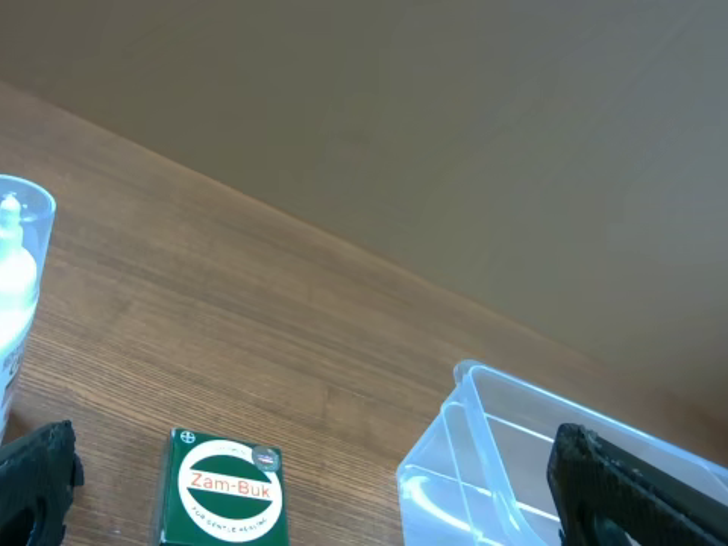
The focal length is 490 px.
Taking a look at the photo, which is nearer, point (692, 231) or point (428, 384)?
point (428, 384)

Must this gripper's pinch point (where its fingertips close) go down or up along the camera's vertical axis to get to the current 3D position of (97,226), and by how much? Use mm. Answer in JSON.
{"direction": "up", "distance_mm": 73}

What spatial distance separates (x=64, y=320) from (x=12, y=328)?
0.161 m

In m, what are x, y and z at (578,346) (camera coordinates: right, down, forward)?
(0.302, 0.105, 0.727)

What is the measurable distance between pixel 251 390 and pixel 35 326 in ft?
0.469

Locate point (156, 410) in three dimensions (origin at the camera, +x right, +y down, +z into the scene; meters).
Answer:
(-0.124, 0.082, 0.284)

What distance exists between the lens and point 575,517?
0.090 metres

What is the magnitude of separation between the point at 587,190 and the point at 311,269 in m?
0.342

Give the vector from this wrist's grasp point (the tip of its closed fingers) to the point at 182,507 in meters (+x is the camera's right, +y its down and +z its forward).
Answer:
(-0.074, 0.074, 0.124)

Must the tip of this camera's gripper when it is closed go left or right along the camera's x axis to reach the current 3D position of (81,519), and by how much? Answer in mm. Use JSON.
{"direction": "left", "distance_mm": 121}

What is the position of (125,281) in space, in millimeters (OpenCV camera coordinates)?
(-182, 6, 359)

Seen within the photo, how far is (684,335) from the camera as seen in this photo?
722 millimetres

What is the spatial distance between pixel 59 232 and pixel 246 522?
273 millimetres

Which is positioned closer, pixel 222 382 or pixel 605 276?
pixel 222 382

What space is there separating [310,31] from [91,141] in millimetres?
262

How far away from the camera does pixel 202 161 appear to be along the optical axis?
571 mm

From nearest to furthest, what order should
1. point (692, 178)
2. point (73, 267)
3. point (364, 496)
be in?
point (364, 496) < point (73, 267) < point (692, 178)

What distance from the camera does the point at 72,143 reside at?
18.98 inches

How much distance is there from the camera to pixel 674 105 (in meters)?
0.560

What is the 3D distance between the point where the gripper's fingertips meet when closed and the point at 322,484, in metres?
0.234

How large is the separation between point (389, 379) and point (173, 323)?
19.1cm

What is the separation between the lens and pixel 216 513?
0.226 metres

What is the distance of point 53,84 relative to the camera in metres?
0.519

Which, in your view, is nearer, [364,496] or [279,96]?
[364,496]

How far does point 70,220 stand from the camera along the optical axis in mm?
383

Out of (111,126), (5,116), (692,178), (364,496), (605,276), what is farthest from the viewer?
(605,276)

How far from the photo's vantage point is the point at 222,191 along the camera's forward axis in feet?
1.863
